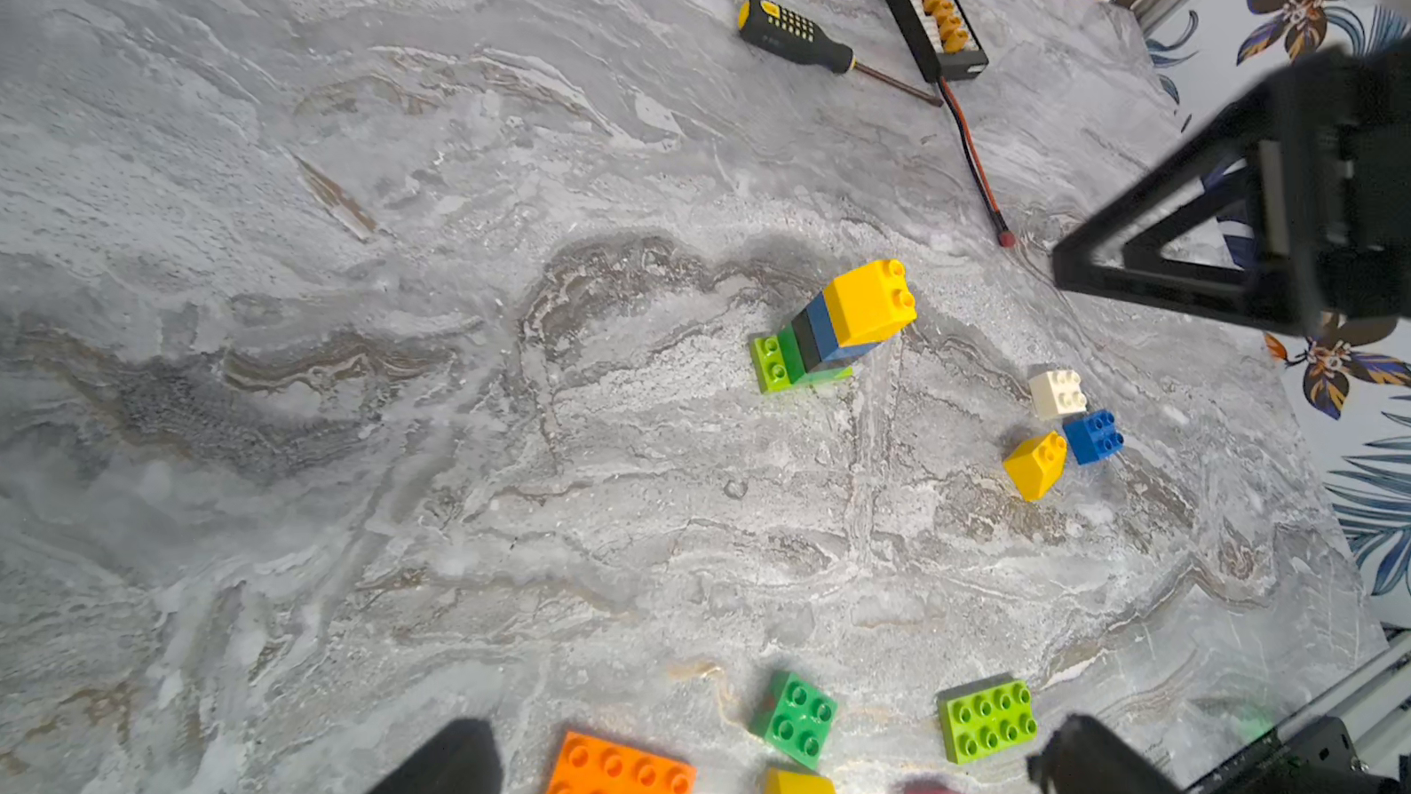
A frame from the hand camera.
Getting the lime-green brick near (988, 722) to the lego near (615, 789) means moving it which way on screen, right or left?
left

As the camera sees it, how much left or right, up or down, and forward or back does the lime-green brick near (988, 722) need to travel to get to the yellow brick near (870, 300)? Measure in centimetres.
left by 7.9 cm / up by 22.6 cm / back by 5.2 cm

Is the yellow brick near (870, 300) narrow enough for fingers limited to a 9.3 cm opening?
yes

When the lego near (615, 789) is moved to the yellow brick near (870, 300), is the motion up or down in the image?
up

